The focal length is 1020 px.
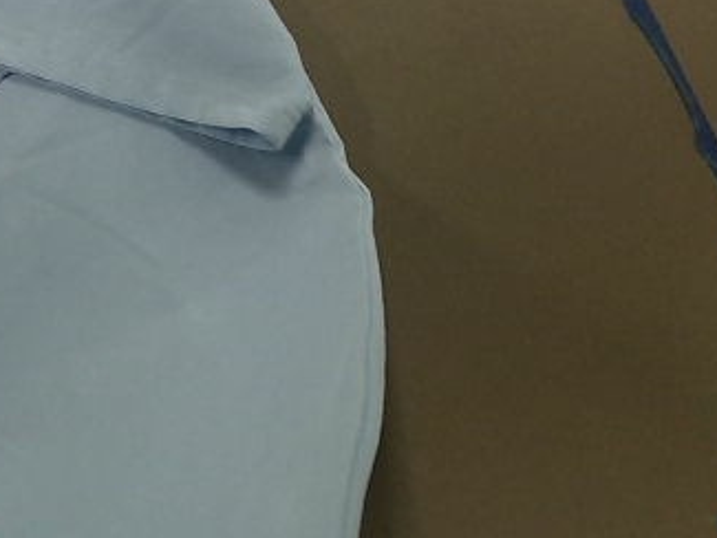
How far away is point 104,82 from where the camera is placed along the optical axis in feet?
1.535

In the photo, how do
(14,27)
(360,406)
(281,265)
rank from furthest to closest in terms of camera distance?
(14,27), (281,265), (360,406)

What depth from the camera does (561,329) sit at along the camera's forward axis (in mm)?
435

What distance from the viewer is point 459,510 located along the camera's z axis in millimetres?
423

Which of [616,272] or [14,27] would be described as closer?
[616,272]

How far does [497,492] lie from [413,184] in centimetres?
13.4

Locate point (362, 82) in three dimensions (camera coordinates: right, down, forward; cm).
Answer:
(0.2, -8.4, 46.1)

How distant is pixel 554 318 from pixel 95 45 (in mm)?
244

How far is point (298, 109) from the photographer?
450 millimetres

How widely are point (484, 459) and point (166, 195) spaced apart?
17.9cm

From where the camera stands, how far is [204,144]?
45.8cm

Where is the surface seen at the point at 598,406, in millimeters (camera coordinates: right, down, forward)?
(97, 56, 428)

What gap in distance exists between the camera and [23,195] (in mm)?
460

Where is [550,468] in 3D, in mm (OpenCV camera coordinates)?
(77, 80, 425)

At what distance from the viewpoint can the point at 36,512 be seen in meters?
0.432

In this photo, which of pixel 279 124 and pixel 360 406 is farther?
pixel 279 124

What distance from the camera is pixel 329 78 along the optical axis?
18.24 inches

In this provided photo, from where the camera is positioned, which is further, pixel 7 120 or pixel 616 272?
pixel 7 120

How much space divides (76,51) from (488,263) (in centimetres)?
21.6

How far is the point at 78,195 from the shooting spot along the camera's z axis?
0.458 m

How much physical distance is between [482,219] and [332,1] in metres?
0.124

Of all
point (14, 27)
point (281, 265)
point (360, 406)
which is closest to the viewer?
point (360, 406)

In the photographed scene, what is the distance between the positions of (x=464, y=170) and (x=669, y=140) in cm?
8.6
